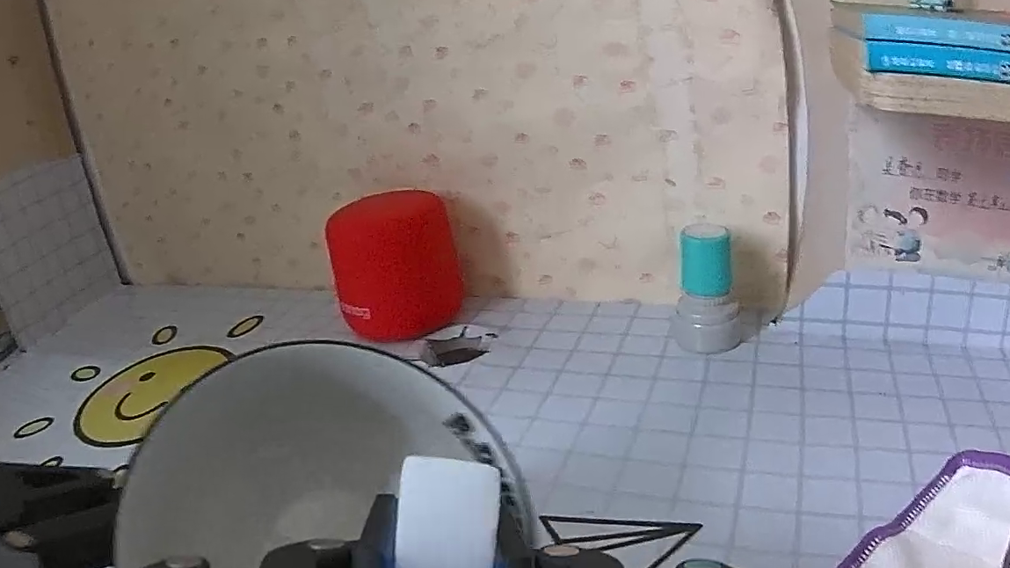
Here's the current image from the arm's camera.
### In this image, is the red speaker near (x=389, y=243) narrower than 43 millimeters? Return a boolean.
false

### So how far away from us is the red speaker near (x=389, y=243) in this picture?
approximately 37.7 centimeters

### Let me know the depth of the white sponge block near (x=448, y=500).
approximately 10.9 centimeters

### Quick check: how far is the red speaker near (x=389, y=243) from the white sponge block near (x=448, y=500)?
approximately 28.5 centimeters

